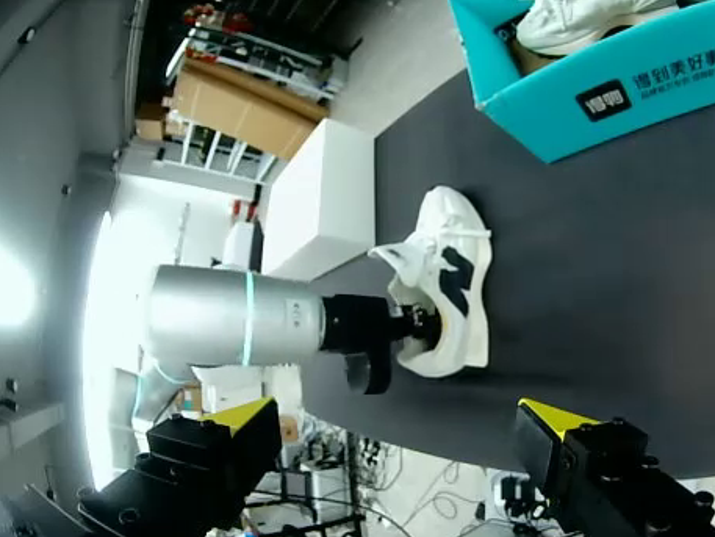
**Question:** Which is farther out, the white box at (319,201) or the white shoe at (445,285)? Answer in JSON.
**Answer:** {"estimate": "white box"}

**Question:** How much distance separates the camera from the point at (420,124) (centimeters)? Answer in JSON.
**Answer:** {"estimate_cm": 65.0}

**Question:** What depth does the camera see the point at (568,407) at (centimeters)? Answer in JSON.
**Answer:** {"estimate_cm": 30.6}

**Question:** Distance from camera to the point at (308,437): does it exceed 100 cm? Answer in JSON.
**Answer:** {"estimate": true}

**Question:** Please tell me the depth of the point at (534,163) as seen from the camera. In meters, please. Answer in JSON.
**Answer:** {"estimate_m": 0.404}

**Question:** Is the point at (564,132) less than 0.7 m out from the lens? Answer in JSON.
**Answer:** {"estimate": true}

